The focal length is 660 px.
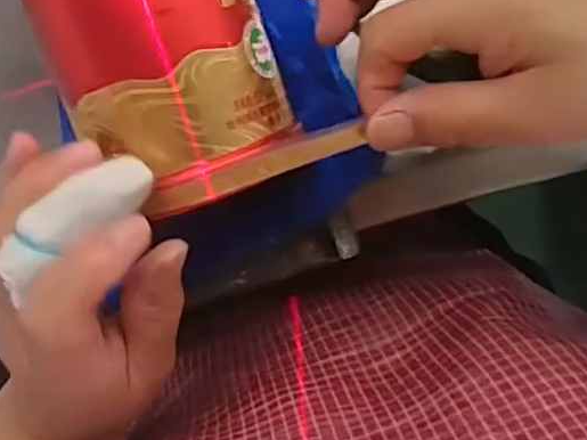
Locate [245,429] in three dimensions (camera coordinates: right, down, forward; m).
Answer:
(-0.022, 0.091, 0.296)

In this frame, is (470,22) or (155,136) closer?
(470,22)

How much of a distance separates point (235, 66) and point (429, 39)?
6.9 centimetres

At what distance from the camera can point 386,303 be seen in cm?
35.2

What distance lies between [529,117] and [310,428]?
155 mm

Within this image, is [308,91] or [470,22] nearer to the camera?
[470,22]

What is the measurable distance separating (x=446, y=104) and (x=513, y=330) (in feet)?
0.399

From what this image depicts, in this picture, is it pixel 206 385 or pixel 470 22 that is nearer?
pixel 470 22

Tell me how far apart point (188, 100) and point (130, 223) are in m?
0.051

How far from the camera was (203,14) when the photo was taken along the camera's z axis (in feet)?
0.757

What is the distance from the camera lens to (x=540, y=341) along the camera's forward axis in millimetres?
290

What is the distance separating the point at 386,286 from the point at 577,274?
71.0 centimetres

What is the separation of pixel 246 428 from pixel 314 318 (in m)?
0.079

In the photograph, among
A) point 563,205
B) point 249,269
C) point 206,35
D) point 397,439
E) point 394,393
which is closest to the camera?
point 206,35

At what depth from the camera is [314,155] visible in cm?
24.3

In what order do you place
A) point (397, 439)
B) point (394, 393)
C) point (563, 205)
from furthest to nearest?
point (563, 205)
point (394, 393)
point (397, 439)

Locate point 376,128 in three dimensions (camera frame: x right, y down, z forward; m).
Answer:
(0.030, -0.034, 0.238)

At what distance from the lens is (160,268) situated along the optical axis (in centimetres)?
23.4

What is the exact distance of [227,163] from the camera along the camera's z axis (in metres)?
0.237

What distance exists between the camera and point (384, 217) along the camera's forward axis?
356mm

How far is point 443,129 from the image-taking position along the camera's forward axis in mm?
233

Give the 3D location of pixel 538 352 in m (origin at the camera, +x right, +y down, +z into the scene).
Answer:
(0.101, 0.054, 0.284)

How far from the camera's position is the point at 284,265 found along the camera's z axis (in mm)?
334
